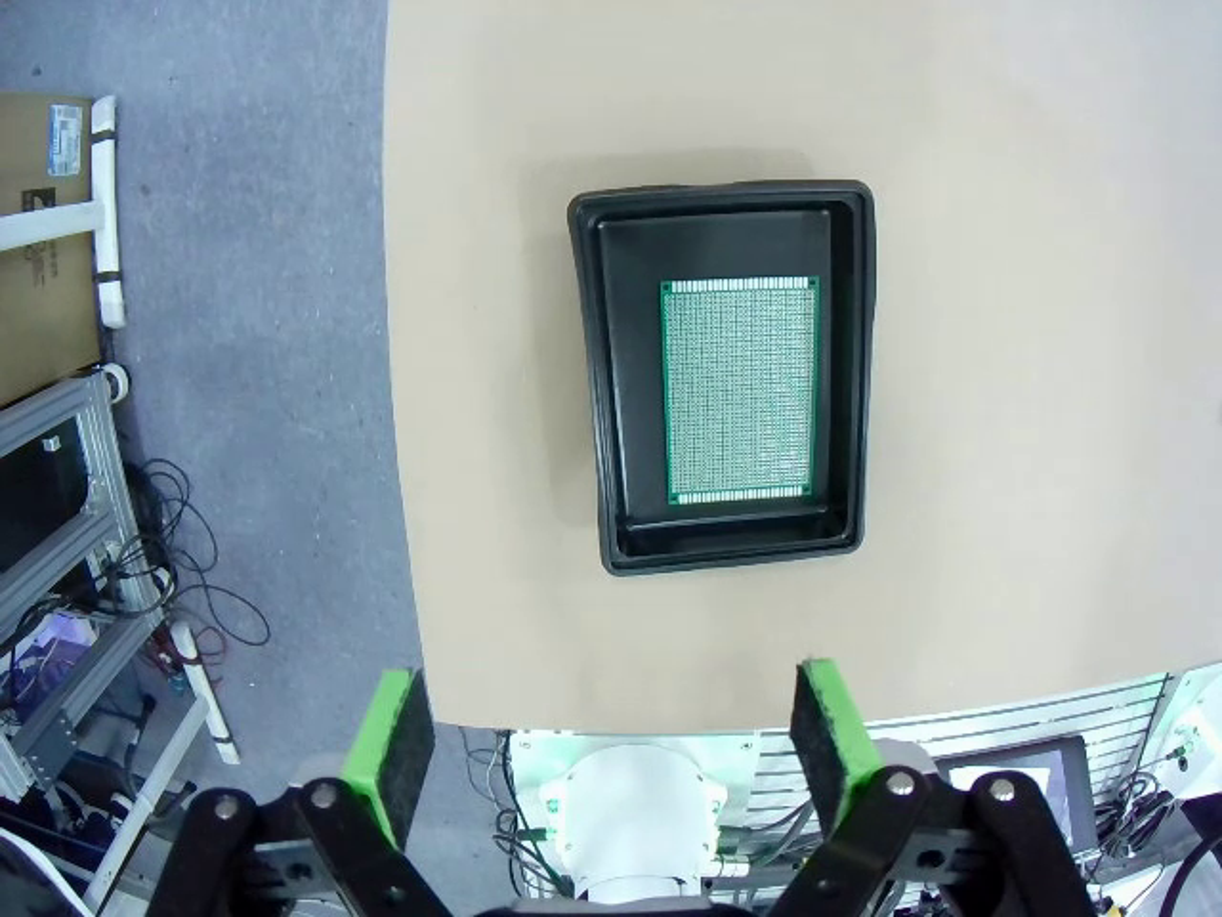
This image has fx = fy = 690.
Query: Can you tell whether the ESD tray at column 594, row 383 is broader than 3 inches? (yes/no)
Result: Yes.
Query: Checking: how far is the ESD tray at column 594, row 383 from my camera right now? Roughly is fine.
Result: 12 inches.
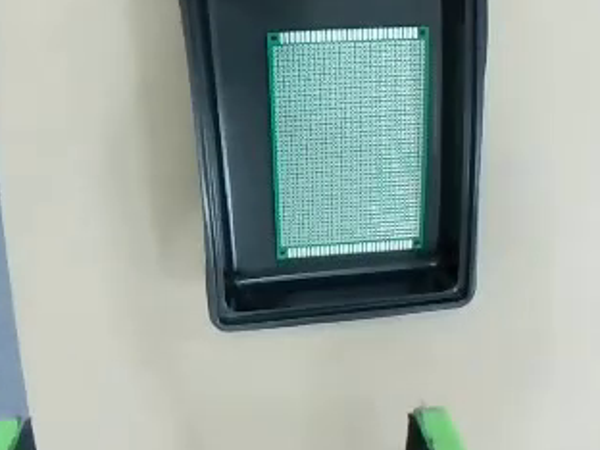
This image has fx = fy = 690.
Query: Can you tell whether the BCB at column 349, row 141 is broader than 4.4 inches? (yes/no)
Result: No.
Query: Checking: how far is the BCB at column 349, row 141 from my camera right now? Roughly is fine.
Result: 14 inches.
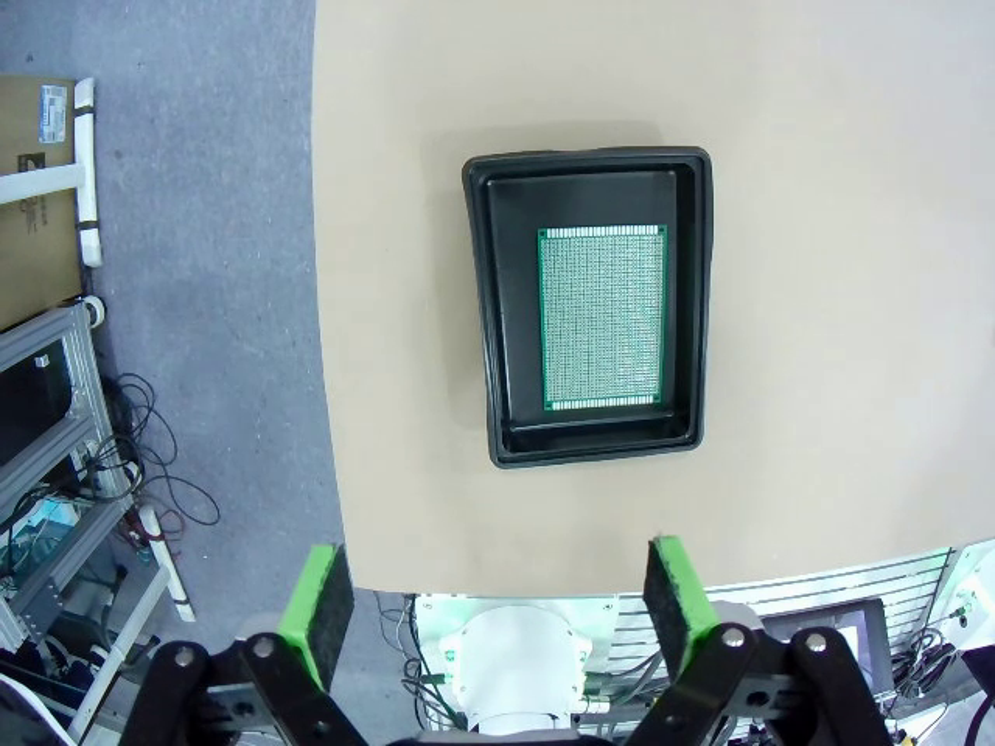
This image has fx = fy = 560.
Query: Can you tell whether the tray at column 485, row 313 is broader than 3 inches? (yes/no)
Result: Yes.
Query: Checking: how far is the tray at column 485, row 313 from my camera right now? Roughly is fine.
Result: 12 inches.
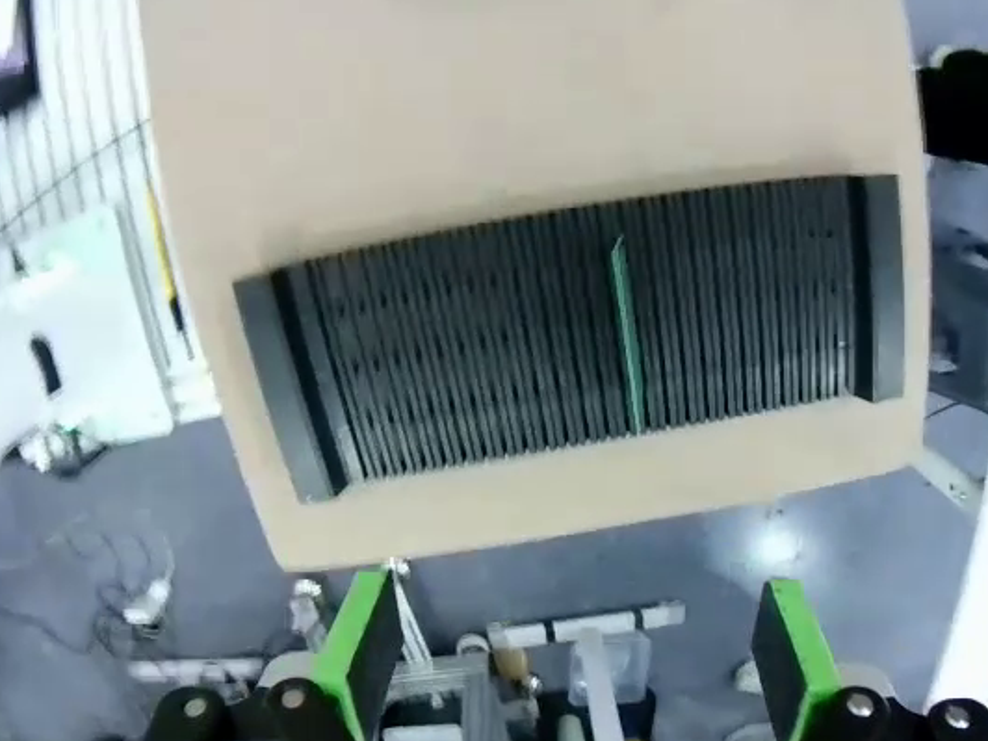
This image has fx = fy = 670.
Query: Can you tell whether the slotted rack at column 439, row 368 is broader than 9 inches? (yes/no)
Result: No.
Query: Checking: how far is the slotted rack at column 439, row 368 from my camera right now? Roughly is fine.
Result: 19 inches.
